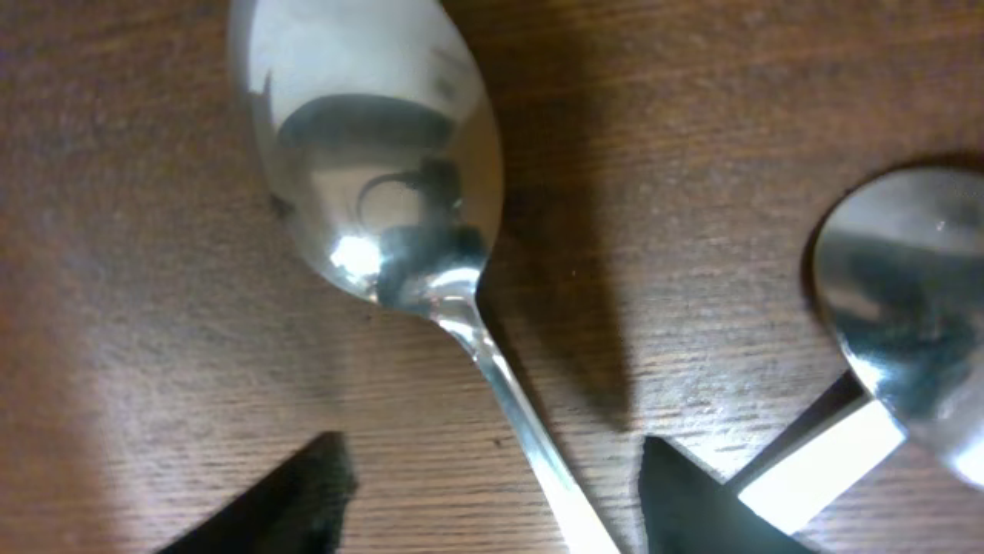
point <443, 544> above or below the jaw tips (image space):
below
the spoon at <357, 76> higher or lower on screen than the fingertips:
higher
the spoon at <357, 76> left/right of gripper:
left
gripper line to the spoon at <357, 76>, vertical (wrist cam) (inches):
up 2.6
